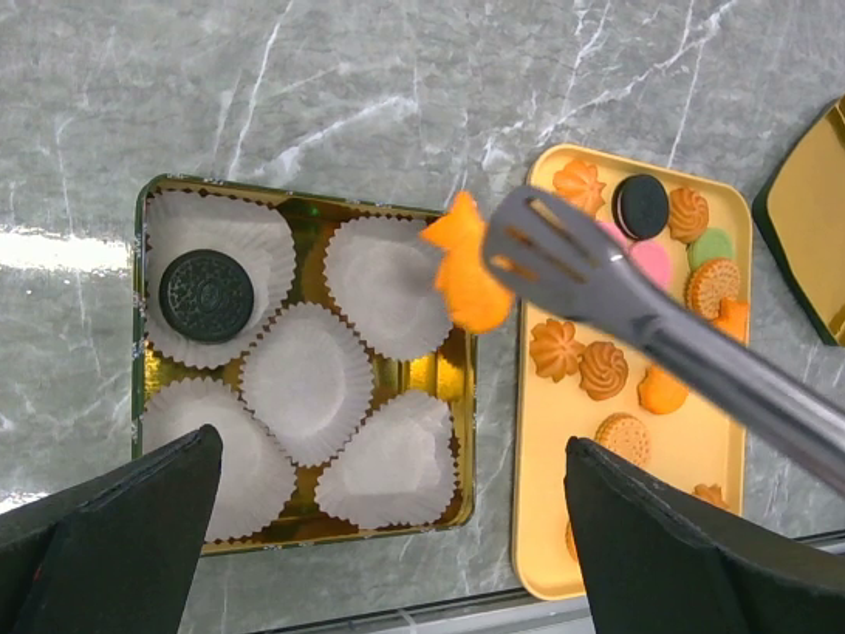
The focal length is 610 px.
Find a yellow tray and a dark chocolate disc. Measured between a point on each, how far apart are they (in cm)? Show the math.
Yellow tray: pixel (700, 444), depth ~ 47.9 cm
Dark chocolate disc: pixel (205, 289), depth ~ 29.5 cm
Gap across the image ~ 34.4 cm
Depth gap = 47.9 - 29.5 = 18.4 cm
Total distance = sqrt(gap across the image**2 + depth gap**2) = sqrt(34.4**2 + 18.4**2) = 39.0 cm
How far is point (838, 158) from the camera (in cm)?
55.1
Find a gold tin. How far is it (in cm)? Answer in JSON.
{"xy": [441, 374], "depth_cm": 35.0}
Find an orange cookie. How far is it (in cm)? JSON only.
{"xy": [714, 285], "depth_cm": 45.6}
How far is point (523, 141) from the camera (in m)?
0.404
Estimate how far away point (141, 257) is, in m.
0.261
